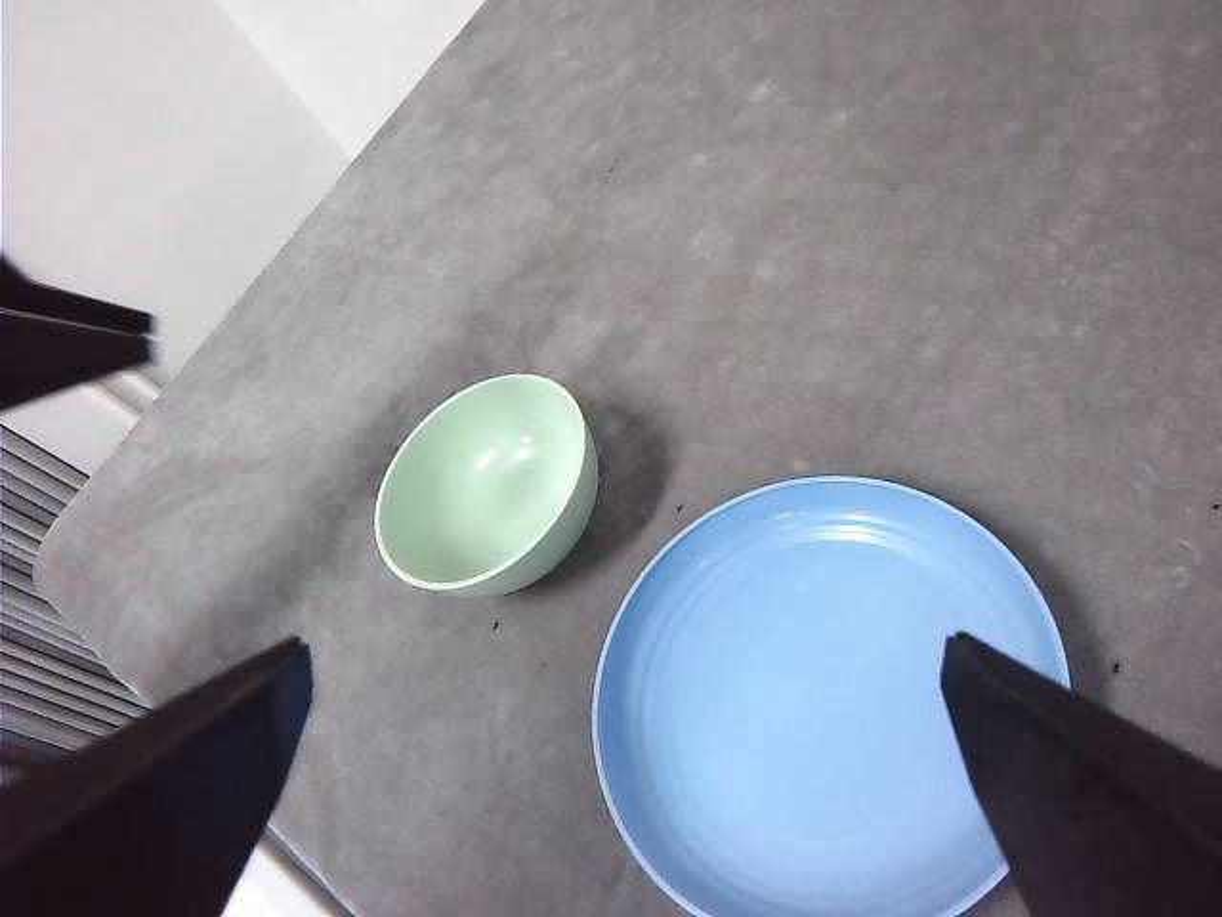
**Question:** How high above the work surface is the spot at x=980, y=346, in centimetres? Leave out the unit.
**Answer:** 0.0

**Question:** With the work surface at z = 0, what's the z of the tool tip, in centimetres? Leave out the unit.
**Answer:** 26.5

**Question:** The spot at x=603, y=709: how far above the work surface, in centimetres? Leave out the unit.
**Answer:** 2.4

